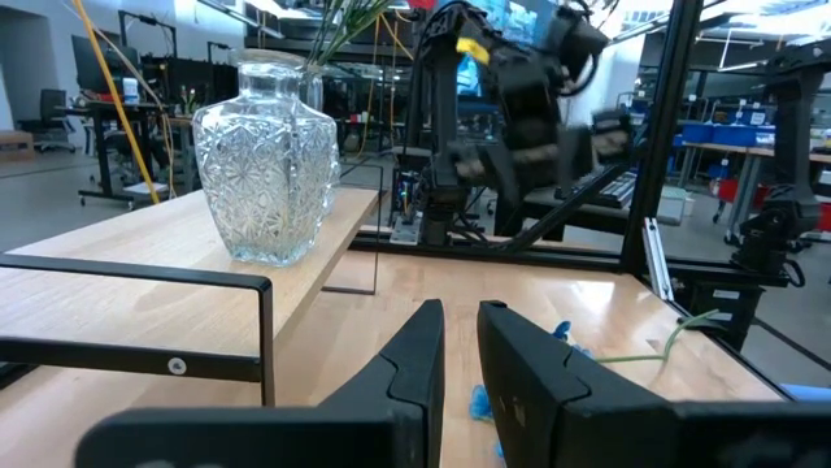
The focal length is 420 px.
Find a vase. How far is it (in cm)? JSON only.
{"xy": [266, 138], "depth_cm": 24.6}
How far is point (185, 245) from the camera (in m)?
0.288
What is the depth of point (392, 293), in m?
0.611
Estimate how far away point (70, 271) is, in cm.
17.0
